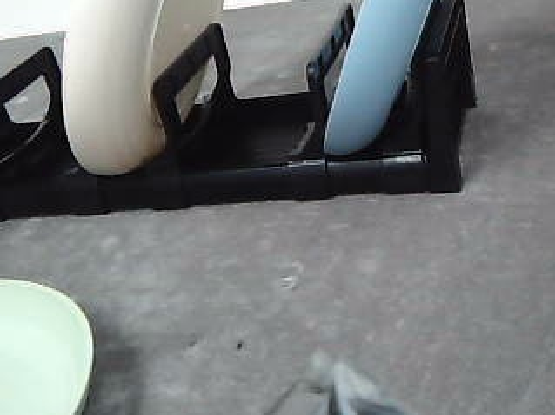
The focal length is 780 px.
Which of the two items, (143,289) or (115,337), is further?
(143,289)

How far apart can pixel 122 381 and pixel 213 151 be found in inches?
7.65

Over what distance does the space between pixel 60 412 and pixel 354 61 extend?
7.99 inches

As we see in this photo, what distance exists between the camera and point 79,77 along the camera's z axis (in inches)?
15.86

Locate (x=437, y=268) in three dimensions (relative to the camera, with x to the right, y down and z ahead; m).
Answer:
(0.075, 0.028, 0.361)

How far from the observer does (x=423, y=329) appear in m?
0.328

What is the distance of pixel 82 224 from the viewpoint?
1.601 ft

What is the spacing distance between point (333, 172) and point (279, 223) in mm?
41

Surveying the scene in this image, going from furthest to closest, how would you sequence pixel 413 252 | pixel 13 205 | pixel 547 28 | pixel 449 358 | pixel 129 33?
pixel 547 28
pixel 13 205
pixel 129 33
pixel 413 252
pixel 449 358

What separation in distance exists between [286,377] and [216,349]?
42 mm

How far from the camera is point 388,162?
422 millimetres

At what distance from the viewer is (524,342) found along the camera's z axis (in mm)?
305

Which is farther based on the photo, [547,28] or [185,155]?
[547,28]

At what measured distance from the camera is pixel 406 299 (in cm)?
34.7

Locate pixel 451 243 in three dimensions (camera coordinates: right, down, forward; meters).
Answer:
(0.084, 0.018, 0.375)

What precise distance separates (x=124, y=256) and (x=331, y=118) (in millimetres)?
140

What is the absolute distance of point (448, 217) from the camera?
395mm

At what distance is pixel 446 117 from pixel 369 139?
0.042 metres

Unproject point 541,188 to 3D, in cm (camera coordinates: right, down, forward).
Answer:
(13.6, -1.0, 39.5)

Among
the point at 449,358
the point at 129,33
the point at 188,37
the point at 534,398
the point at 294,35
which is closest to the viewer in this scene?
the point at 534,398

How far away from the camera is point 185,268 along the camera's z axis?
0.418 m

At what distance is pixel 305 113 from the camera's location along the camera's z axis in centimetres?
52.2

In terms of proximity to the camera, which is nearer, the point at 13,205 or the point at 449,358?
the point at 449,358
